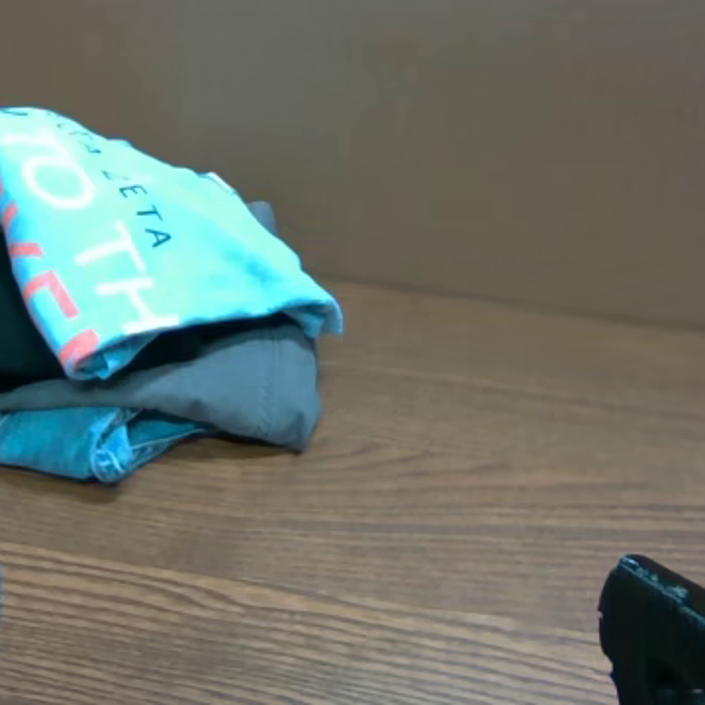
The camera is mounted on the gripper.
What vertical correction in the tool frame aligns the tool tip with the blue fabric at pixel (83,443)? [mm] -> 110 down
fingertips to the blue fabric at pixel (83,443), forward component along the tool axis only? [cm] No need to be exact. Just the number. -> 20
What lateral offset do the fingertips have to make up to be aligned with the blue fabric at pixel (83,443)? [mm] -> 113 to the left
